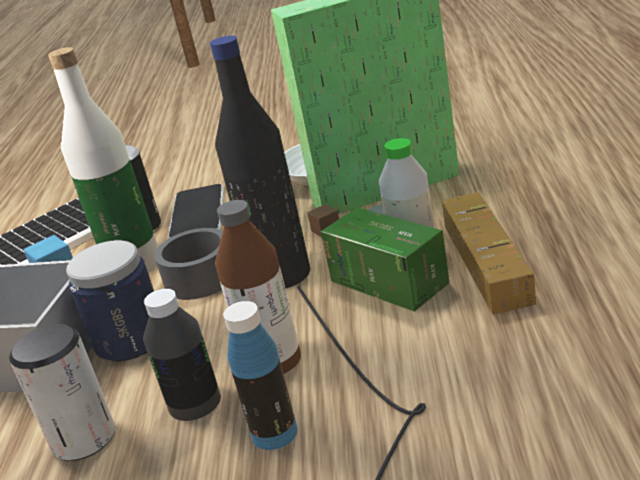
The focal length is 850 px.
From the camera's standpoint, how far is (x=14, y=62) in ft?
7.466

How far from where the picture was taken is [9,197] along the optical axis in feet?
4.765

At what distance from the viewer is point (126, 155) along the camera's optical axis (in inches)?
42.35

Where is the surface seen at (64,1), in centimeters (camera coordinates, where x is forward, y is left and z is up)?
(289.0, 86.7, 80.9)

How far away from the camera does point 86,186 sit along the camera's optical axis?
105.9cm

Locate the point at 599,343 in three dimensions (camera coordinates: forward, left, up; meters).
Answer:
(0.836, -0.274, -0.102)

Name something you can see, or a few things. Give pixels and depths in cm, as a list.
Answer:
- box [489, 254]: 93.8 cm

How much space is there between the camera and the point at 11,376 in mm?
939

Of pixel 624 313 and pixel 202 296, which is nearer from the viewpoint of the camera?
pixel 624 313

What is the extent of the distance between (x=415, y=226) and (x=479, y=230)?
0.270 ft

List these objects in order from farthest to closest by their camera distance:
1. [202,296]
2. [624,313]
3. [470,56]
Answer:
[470,56], [202,296], [624,313]

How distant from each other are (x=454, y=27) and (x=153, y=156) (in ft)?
2.395

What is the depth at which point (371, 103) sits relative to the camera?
3.671 feet

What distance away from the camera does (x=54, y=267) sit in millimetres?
1014

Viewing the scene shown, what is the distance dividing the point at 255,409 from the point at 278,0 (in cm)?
175.5

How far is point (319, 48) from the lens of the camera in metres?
1.066

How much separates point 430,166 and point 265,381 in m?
0.528
